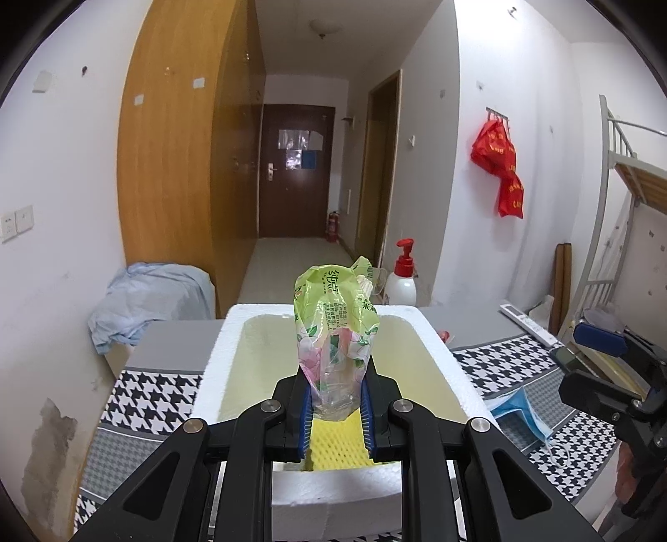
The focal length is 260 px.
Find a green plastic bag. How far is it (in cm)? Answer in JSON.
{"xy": [337, 317], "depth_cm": 11.1}
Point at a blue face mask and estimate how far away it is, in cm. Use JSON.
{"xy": [515, 401], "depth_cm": 27.0}
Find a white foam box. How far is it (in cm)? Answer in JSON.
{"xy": [320, 505], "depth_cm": 8.3}
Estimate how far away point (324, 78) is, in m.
2.841
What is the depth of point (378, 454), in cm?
6.6
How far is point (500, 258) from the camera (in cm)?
151.5
